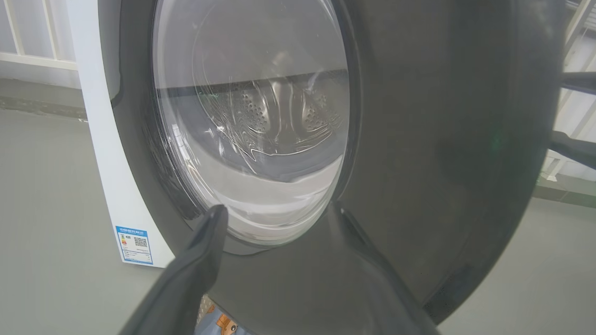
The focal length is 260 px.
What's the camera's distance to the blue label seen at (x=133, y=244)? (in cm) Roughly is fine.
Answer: Around 54 centimeters.
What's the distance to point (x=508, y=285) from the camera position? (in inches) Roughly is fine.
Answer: 31 inches or so.
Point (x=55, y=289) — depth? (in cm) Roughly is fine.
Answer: 50 centimeters.
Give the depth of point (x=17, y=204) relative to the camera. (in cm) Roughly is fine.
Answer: Roughly 68 centimeters from the viewpoint.
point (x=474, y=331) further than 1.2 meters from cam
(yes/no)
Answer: No
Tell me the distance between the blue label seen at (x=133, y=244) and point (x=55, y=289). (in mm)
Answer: Straight line: 187 millimeters.
